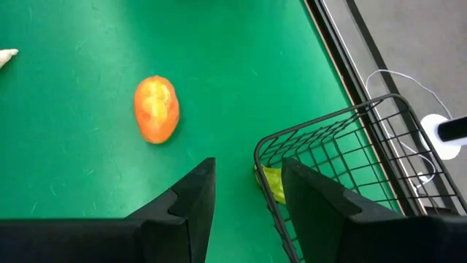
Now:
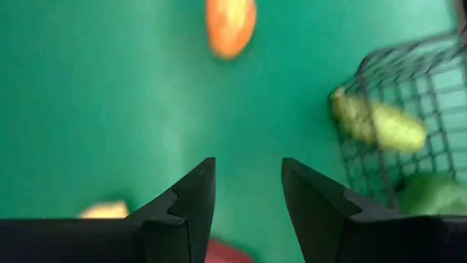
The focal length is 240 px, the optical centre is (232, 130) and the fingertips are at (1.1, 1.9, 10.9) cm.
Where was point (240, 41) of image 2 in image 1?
[167, 129]
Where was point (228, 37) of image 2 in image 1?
[154, 127]
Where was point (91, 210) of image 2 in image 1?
out of view
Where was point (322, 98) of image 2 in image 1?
[248, 169]
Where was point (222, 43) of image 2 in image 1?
[150, 131]
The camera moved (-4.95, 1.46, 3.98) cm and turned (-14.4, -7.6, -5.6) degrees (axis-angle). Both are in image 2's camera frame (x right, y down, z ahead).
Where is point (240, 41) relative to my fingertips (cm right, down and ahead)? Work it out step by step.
In image 1: (167, 129)
Lens distortion: small
With the camera's turn undone = (167, 129) rotated by (14.4, 7.6, 5.6) degrees = (202, 63)
Parallax in x = 202 - 240 = -38 px
Pixels from centre = 202 - 232 = -30 px
Depth = (focal length · move right - pixels from centre · move ahead) / parallax = (240 · (-4.95) - (-30) · 3.98) / (-38) = (-1188 - (-119.4)) / (-38) = -1068.6 / (-38) = 28.1 cm
Right of the camera ≈ 1.0 cm
Down from the camera ≈ -10.6 cm
Offset = (right, down, depth) - fingertips = (1.0, -10.6, 28.1) - (1.1, 1.9, 10.9) = (-0.1, -12.5, 17.2) cm
Between the fingers? no
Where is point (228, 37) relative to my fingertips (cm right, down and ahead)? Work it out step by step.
In image 1: (154, 127)
Lens distortion: small
With the camera's turn undone = (154, 127) rotated by (14.4, 7.6, 5.6) degrees = (189, 60)
Parallax in x = 189 - 228 = -39 px
Pixels from centre = 189 - 232 = -43 px
Depth = (focal length · move right - pixels from centre · move ahead) / parallax = (240 · (-4.95) - (-43) · 3.98) / (-39) = (-1188 - (-171.14)) / (-39) = -1016.86 / (-39) = 26.1 cm
Right of the camera = (x - centre x) · depth / focal length = (228 - 232) · 26.1 / 240 = -0.4 cm
Down from the camera = (y - centre y) · depth / focal length = (37 - 130) · 26.1 / 240 = -10.1 cm
Offset = (right, down, depth) - fingertips = (-0.4, -10.1, 26.1) - (1.1, 1.9, 10.9) = (-1.5, -12.0, 15.2) cm
Between the fingers? no
